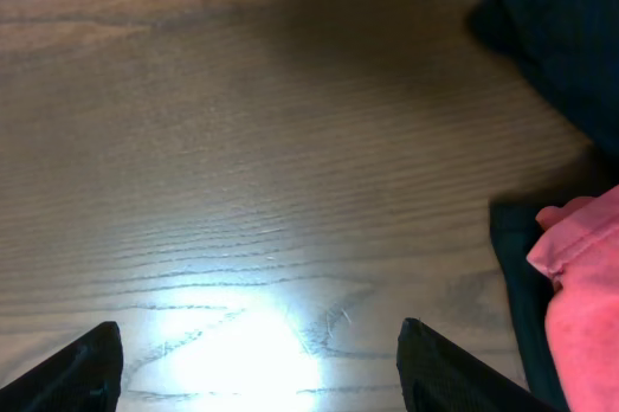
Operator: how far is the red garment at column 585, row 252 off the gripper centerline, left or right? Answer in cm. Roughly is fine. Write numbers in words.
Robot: seventeen centimetres right
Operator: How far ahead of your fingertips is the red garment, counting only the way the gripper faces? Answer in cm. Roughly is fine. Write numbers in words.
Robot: ten centimetres
